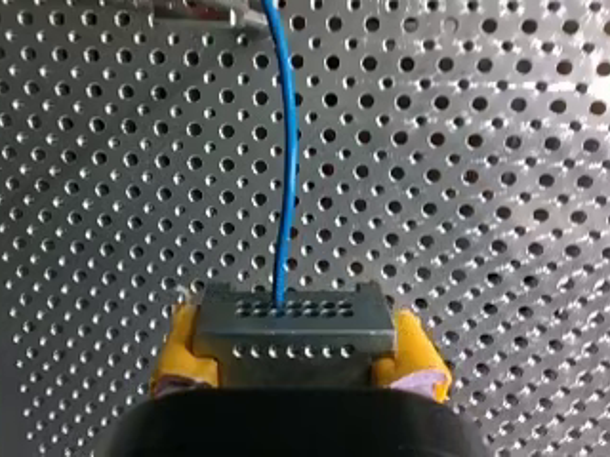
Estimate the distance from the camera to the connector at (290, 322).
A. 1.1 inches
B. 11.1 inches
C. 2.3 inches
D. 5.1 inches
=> D
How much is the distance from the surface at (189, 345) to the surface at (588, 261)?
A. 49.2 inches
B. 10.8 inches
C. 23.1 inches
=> B
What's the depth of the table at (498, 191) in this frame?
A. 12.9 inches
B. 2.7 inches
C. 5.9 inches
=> A
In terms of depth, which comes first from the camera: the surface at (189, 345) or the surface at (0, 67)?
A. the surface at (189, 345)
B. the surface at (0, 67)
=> A
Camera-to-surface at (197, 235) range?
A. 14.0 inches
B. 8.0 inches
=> A
